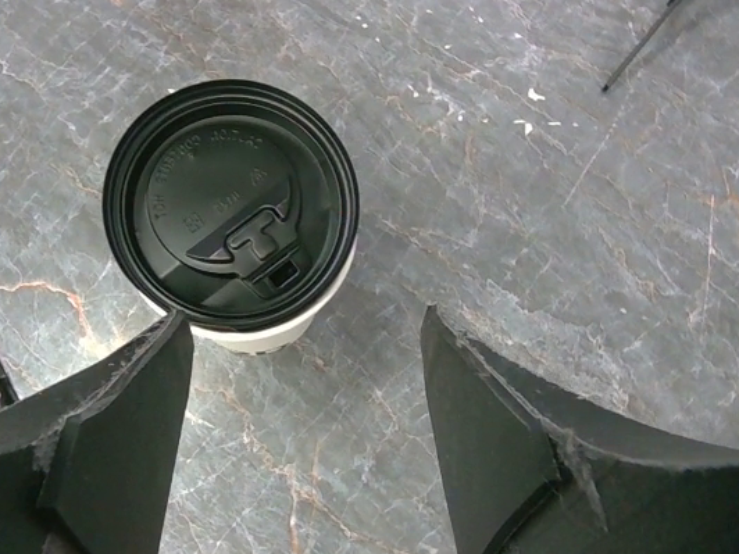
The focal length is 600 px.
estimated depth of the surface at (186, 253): 208 mm.
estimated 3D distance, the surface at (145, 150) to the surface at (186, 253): 41 mm.
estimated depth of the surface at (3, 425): 77 mm.
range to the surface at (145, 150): 210 mm.
